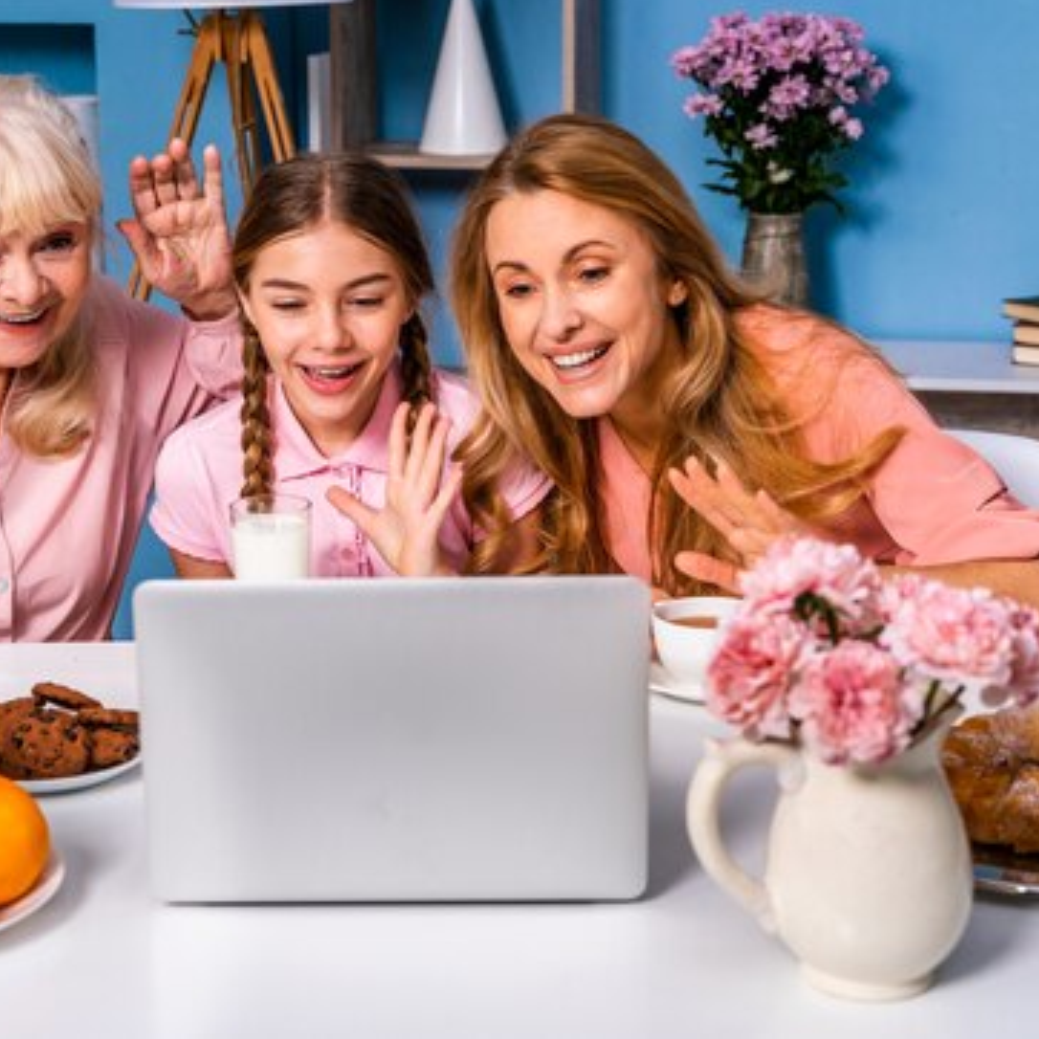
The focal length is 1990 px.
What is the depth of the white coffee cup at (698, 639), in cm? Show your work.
Opposite edges: (694, 596), (694, 695)
True size ~ 7.8 cm
Apparent size = 695 - 596 = 99 px
Distance from the camera = focal length * true size / apparent size = 1990 * 7.8 / 99 = 156.8 cm
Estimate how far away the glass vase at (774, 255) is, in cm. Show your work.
Opposite edges: (782, 213), (782, 305)
True size ~ 15.1 cm
Apparent size = 305 - 213 = 92 px
Distance from the camera = focal length * true size / apparent size = 1990 * 15.1 / 92 = 326.6 cm
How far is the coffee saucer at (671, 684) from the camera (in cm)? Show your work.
Opposite edges: (650, 670), (705, 703)
True size ~ 5.1 cm
Apparent size = sqrt((705 - 650)**2 + (703 - 670)**2) = 64 px
Distance from the camera = focal length * true size / apparent size = 1990 * 5.1 / 64 = 158.6 cm
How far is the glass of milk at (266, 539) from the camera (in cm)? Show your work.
Opposite edges: (271, 495), (271, 582)
True size ~ 7.2 cm
Apparent size = 582 - 495 = 87 px
Distance from the camera = focal length * true size / apparent size = 1990 * 7.2 / 87 = 164.7 cm
